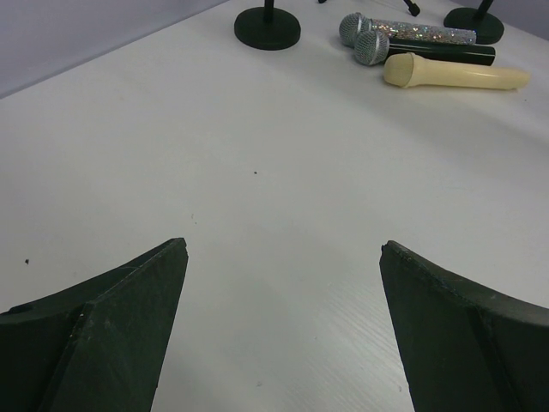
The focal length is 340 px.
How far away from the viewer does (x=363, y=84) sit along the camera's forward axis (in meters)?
0.514

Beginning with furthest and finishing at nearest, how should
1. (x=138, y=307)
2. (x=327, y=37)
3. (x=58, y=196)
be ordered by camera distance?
(x=327, y=37) → (x=58, y=196) → (x=138, y=307)

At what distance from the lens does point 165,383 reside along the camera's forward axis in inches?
10.60

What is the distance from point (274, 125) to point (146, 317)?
0.371 meters

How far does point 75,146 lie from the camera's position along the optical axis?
40.2cm

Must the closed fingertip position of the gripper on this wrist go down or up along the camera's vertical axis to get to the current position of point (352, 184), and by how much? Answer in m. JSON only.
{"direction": "up", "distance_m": 0.046}

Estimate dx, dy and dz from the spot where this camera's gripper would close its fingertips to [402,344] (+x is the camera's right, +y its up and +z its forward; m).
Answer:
(0.044, -0.030, -0.030)

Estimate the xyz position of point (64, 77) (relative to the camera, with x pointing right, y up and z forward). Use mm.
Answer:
(-305, 183, 471)

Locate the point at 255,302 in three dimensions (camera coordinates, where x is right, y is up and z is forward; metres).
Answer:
(-0.022, -0.089, 0.312)

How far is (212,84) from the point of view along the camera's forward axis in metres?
0.487

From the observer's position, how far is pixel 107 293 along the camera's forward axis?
0.285 feet

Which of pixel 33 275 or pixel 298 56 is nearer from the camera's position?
pixel 33 275

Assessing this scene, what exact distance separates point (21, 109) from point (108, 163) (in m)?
0.158

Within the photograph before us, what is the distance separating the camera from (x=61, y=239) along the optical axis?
1.090ft

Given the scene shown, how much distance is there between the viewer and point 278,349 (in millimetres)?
291

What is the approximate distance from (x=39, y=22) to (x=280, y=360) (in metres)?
0.529

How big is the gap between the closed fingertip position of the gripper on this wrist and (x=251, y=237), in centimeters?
20.4

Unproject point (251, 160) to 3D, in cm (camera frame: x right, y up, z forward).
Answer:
(-3.3, 5.6, 41.0)

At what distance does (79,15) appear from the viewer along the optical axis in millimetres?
483

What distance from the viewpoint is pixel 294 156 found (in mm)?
419

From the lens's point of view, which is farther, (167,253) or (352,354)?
(352,354)

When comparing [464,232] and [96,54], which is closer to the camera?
[464,232]

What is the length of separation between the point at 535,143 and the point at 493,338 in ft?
1.725

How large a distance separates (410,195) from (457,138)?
0.136m

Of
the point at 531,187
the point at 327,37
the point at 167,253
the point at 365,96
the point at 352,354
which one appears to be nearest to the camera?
the point at 167,253

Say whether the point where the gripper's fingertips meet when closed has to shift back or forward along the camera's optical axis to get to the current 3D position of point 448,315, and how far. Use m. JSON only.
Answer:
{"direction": "back", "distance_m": 0.062}

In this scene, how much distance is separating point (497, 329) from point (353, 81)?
0.507 meters
